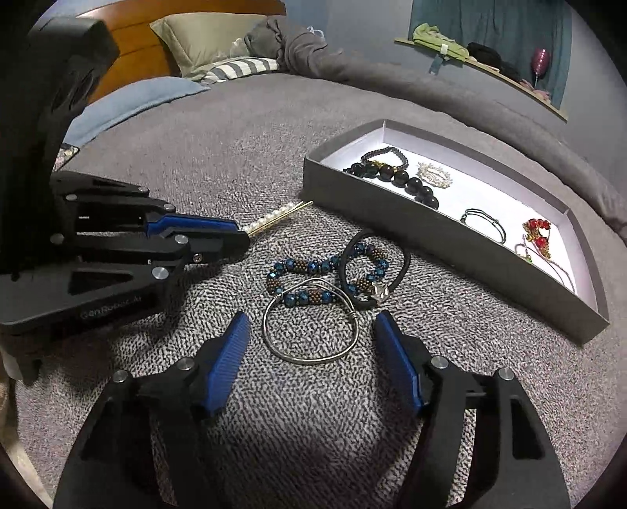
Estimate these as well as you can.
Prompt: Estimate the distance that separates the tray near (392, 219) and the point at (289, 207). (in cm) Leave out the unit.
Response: 7.1

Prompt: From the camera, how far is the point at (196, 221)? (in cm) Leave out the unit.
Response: 12.7

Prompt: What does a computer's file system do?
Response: It organises how data is stored, named and found on a drive.

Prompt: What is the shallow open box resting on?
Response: A grey bedspread

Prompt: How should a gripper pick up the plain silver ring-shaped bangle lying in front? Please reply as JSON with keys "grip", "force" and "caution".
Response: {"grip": "pinch the rim at the near edge", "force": "gentle", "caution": "lift slowly so it doesn't snag the beaded bracelet beside it"}

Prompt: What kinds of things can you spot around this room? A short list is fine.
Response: Bracelets, a grey box, pillows, bedding, a curtain, robot grippers

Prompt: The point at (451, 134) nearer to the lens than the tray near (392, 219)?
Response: no

